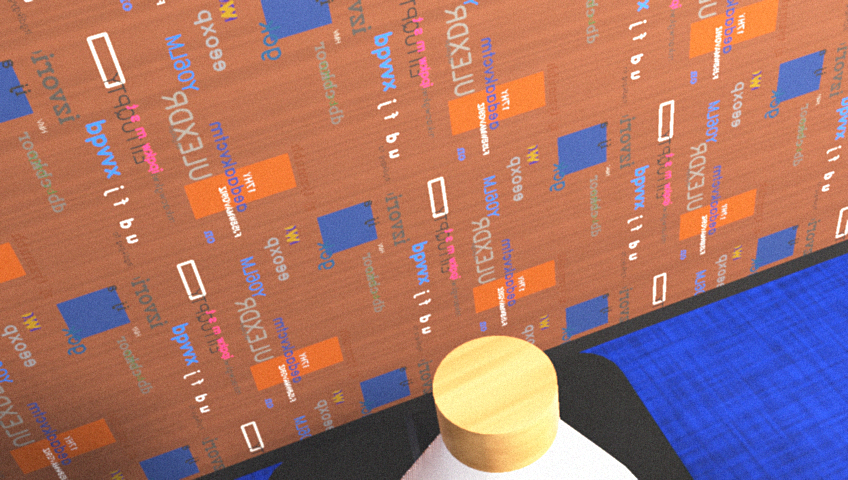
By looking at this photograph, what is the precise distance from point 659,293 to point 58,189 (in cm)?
27.3

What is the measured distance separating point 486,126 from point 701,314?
324 mm

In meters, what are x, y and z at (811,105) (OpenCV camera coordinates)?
(0.162, -0.056, 0.455)

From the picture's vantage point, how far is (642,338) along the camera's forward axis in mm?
668

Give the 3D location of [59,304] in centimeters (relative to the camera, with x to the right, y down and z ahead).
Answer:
(-12.9, 2.3, 38.6)

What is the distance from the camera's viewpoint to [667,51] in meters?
0.409

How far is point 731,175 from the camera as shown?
1.529ft

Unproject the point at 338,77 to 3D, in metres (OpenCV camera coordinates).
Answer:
(-0.029, -0.055, 0.366)

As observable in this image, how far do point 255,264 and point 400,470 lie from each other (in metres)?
0.241

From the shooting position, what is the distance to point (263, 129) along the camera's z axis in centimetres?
36.9

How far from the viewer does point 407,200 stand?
411 millimetres

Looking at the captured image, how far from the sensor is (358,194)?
0.401 m

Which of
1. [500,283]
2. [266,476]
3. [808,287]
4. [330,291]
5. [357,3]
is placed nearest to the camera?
[357,3]

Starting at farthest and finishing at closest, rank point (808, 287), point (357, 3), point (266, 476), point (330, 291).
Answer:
point (808, 287) > point (266, 476) > point (330, 291) > point (357, 3)

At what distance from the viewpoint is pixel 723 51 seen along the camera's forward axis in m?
0.419

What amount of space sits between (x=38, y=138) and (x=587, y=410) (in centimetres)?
37.6

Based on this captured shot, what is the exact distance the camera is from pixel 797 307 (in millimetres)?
671

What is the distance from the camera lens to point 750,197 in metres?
0.480

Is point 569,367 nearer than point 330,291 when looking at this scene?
No

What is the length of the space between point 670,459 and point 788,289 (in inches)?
6.19

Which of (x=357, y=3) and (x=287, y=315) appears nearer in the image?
(x=357, y=3)

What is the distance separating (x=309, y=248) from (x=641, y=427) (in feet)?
0.912
